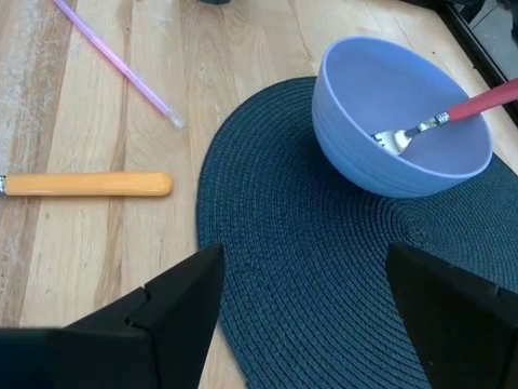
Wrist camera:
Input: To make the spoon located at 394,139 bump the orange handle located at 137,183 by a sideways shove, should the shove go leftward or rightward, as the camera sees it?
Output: leftward
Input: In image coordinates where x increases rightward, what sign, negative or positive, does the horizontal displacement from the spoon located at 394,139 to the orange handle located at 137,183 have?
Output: negative
